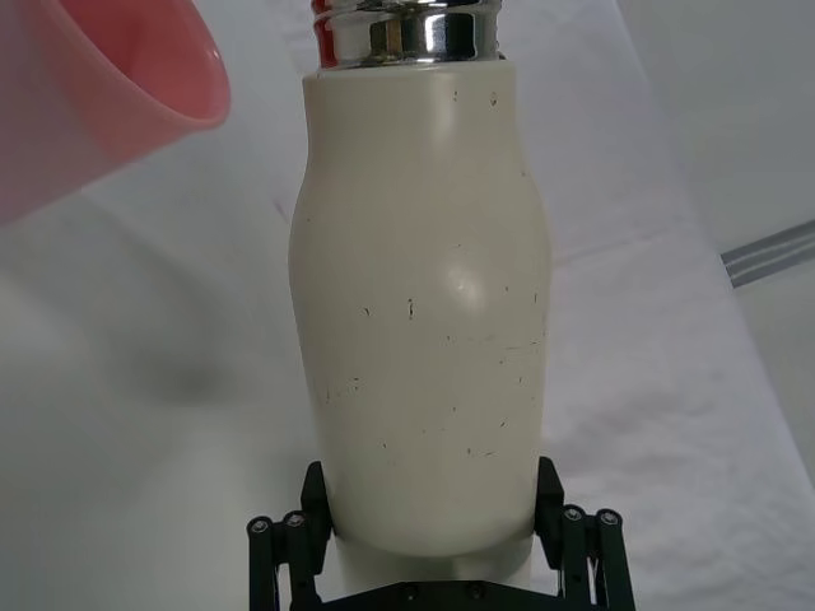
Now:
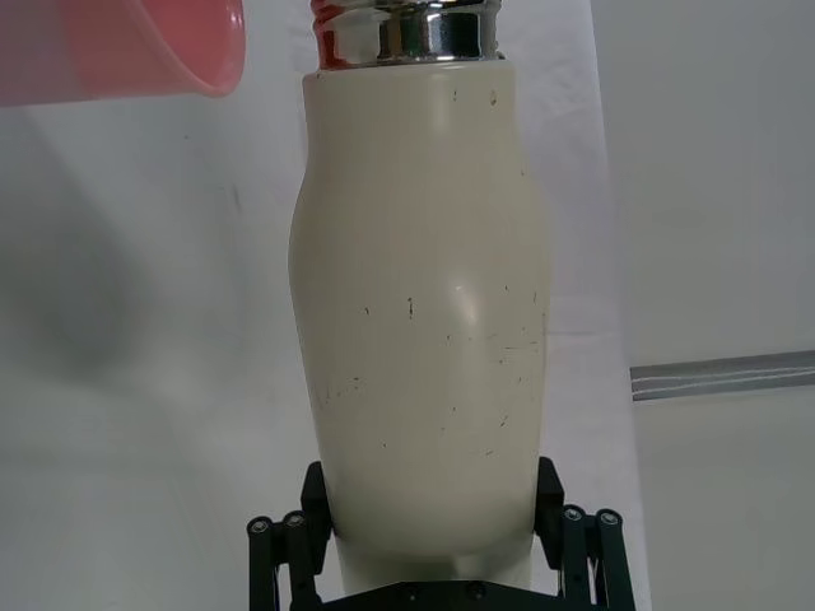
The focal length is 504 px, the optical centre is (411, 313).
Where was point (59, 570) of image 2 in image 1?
[227, 551]
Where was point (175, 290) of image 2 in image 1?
[249, 307]
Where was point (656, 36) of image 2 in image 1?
out of view
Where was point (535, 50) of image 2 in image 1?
out of view
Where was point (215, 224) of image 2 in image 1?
[267, 239]
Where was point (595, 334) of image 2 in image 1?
[668, 229]
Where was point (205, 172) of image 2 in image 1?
[244, 196]
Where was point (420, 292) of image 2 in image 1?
moved
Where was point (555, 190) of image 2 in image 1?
[584, 97]
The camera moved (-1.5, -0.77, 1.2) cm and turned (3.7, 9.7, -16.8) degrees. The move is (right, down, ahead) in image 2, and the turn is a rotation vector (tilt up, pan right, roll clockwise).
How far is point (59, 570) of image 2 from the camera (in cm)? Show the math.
In image 1: (227, 551)
Lens distortion: small
Corrected for the turn = (227, 551) rotated by (-3.7, -9.7, 16.8) degrees = (39, 531)
Disparity in y = 531 - 570 = -39 px
Pixels from centre = 531 - 313 = 218 px
Depth = (focal length · move down - pixels from centre · move ahead) / disparity = (504 · (-0.77) - 218 · 1.2) / (-39) = (-388.08 - 261.6) / (-39) = -649.68 / (-39) = 16.7 cm
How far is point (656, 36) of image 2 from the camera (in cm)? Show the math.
In image 1: out of view, so can't triangulate
Depth ≈ 68.8 cm
